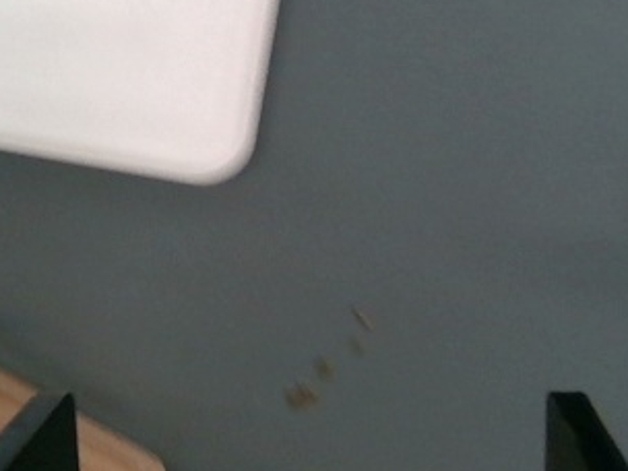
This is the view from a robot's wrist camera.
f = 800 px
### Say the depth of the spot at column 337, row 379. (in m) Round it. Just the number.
0.57

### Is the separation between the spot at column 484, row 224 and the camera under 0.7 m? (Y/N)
Y

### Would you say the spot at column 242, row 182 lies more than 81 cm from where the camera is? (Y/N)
N

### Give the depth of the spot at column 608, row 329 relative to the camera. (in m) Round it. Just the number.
0.56

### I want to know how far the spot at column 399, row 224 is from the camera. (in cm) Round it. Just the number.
53

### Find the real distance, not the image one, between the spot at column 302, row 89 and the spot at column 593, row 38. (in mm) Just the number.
185

